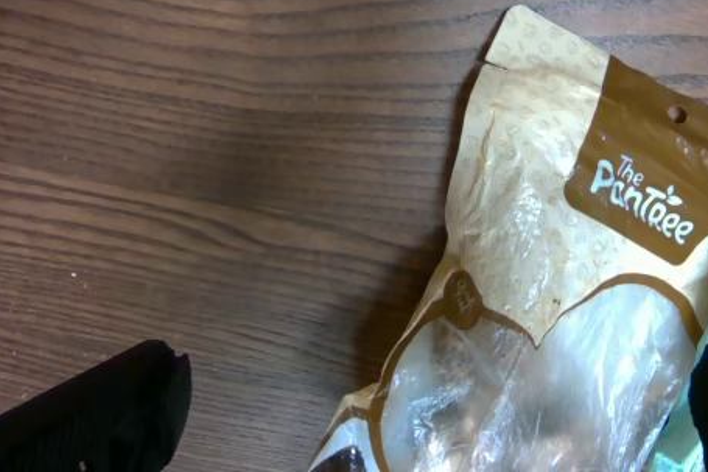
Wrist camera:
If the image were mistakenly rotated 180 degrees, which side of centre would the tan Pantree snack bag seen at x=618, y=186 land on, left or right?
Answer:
left
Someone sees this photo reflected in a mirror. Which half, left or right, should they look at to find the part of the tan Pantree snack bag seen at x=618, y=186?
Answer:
left
